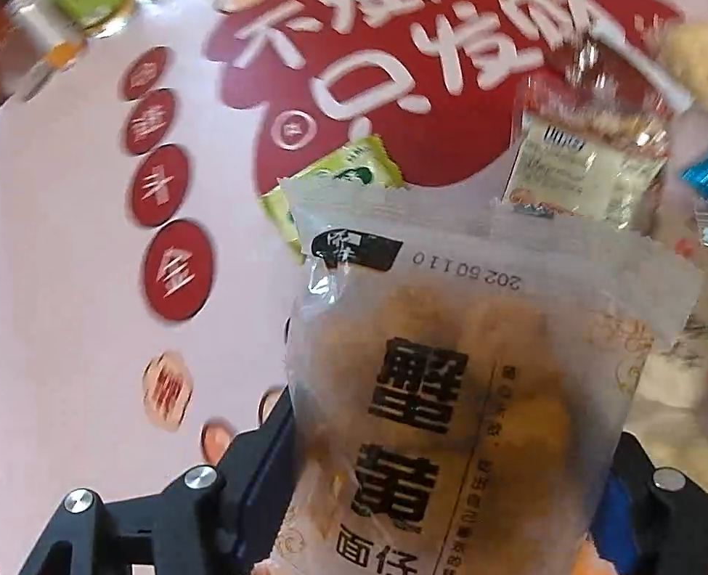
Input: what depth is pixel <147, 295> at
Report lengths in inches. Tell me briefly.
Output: The picture puts pixel <147, 295> at a depth of 10 inches.
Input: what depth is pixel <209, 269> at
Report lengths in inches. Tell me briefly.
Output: The picture puts pixel <209, 269> at a depth of 9 inches.
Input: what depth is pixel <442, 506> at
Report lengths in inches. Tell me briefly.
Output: The picture puts pixel <442, 506> at a depth of 3 inches.
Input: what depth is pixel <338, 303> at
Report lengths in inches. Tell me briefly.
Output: The picture puts pixel <338, 303> at a depth of 4 inches.
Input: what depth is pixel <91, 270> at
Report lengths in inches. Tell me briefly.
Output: The picture puts pixel <91, 270> at a depth of 11 inches.
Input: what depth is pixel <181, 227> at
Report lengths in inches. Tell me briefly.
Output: The picture puts pixel <181, 227> at a depth of 10 inches.
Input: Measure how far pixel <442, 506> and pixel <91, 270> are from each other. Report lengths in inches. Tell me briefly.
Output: The distance of pixel <442, 506> from pixel <91, 270> is about 11 inches.
